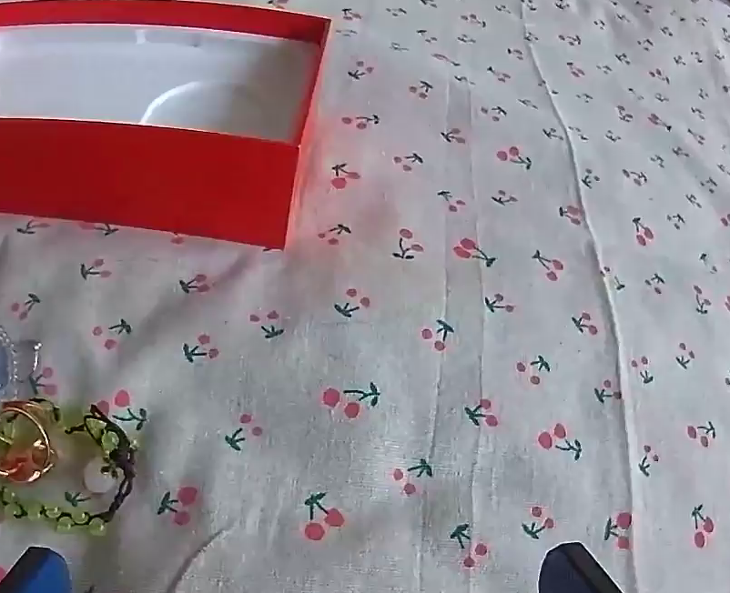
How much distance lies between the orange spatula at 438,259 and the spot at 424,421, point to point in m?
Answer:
not in view
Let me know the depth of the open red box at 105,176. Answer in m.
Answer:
0.190 m
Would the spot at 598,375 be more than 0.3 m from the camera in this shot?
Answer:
nope
